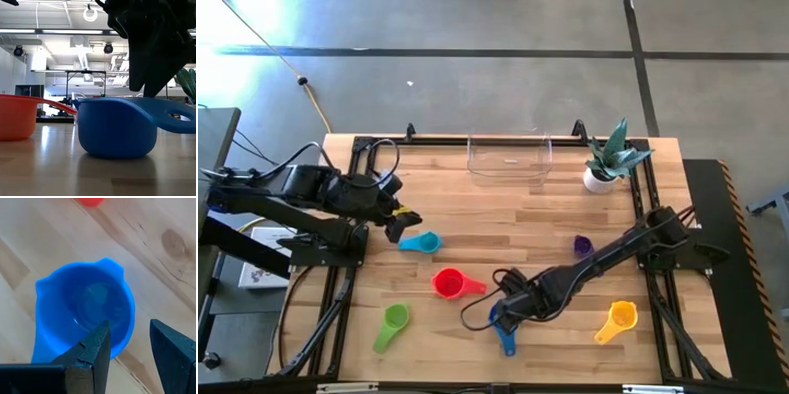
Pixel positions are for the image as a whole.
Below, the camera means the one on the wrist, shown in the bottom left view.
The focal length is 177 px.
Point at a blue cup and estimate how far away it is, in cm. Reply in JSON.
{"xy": [85, 319], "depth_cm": 17.3}
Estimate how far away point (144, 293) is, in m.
0.163
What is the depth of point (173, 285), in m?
0.157
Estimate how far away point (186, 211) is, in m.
0.148
